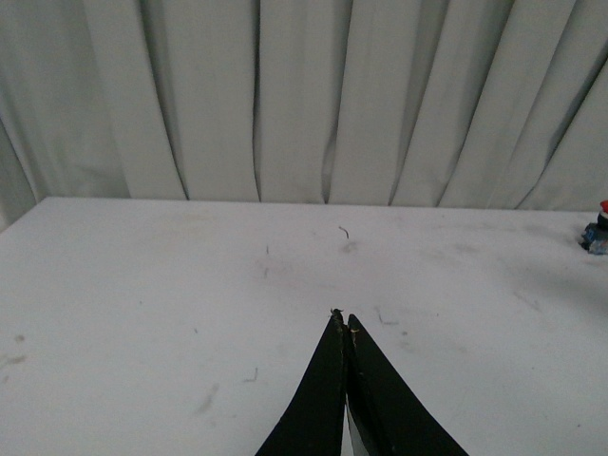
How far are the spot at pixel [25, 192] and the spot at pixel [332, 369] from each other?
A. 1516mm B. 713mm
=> B
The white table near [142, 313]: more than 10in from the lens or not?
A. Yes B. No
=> A
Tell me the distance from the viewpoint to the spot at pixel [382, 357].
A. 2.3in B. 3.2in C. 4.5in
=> B
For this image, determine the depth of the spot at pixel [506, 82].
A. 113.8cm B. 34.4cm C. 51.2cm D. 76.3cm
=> C
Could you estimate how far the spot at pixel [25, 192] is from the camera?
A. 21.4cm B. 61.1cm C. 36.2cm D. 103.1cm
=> B
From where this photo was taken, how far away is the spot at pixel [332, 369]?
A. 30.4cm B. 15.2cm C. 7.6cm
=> C
